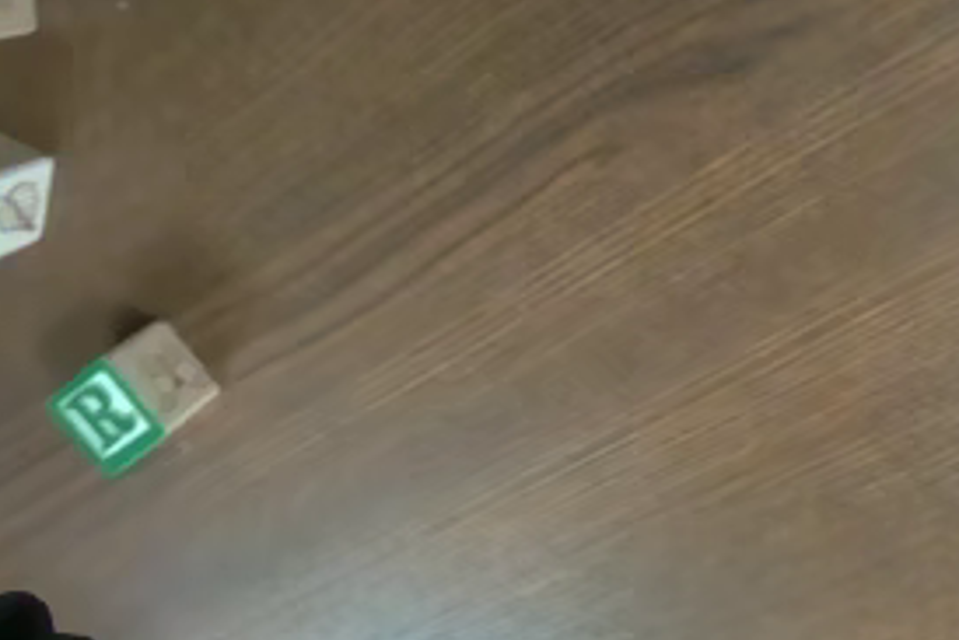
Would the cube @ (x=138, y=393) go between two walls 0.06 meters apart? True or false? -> True
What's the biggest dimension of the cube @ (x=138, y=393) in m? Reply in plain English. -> Probably 0.041 meters.
